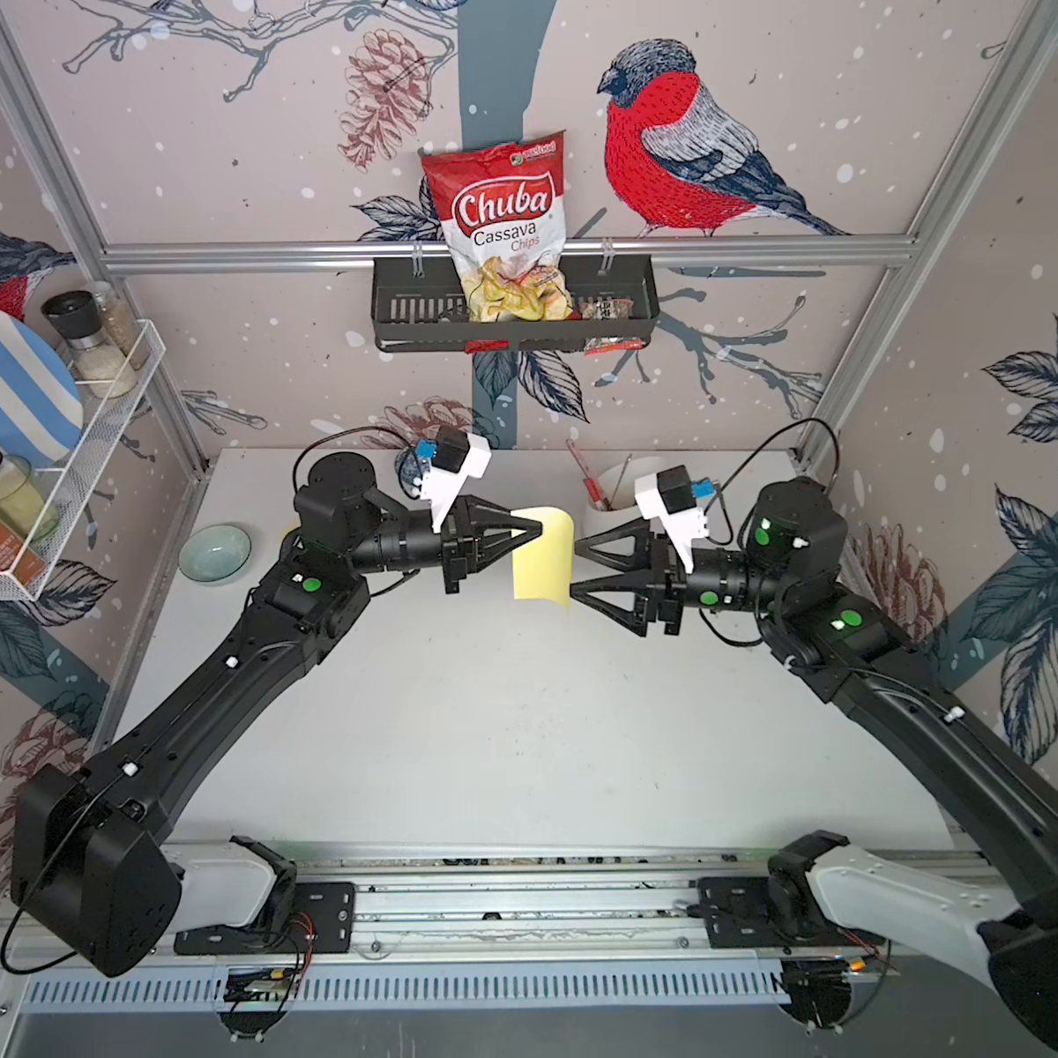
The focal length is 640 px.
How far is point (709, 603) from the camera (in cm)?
59.1
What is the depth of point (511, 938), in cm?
73.7
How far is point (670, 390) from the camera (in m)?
1.20
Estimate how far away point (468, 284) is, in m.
0.90
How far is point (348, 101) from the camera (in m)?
0.83
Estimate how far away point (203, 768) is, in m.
0.46
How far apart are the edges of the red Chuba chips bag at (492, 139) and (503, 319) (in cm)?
21.7
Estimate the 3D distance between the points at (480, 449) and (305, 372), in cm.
67.9
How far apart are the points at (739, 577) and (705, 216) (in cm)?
63.3
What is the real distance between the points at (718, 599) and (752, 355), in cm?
72.8
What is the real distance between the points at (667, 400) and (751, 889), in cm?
79.8
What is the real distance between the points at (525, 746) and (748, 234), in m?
0.82
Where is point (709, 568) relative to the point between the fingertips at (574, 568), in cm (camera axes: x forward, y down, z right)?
-5.1, -0.5, 11.5
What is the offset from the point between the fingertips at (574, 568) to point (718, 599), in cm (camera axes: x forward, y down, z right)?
-5.0, 2.3, 12.4
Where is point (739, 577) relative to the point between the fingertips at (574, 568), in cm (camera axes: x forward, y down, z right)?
-5.7, 0.3, 13.9
